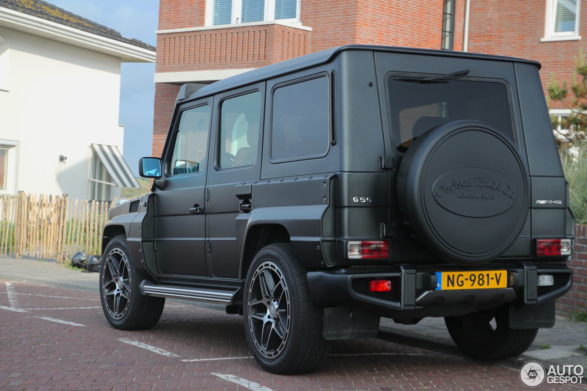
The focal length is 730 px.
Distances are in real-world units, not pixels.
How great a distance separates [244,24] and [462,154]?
50.1ft

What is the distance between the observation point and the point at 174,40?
2084cm

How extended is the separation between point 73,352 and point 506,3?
1740 centimetres

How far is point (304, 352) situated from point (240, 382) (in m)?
0.51

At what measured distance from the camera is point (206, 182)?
658cm

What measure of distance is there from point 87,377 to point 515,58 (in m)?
4.02

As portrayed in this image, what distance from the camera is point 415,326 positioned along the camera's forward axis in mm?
7742

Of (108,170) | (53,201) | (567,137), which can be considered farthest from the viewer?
(108,170)

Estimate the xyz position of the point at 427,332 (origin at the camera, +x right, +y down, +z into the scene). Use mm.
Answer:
(1344, 1369, 7316)

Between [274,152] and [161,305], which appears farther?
[161,305]

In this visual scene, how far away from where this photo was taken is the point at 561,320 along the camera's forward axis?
841cm

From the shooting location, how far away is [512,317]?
18.0 feet

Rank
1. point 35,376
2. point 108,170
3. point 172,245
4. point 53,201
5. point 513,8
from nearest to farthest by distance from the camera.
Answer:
1. point 35,376
2. point 172,245
3. point 53,201
4. point 513,8
5. point 108,170

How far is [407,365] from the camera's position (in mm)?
6012

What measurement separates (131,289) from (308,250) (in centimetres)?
298

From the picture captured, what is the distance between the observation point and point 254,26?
62.5ft

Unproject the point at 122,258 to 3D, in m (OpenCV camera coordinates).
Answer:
(-1.78, 0.65, 7.59)

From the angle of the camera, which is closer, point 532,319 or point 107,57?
point 532,319

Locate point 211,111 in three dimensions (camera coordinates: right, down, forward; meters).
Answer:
(-0.76, -0.78, 6.73)

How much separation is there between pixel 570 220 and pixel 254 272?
8.04ft

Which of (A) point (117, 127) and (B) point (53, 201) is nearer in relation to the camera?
(B) point (53, 201)

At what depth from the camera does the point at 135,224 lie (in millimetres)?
7285

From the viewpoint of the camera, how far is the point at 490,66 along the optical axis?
5.55m
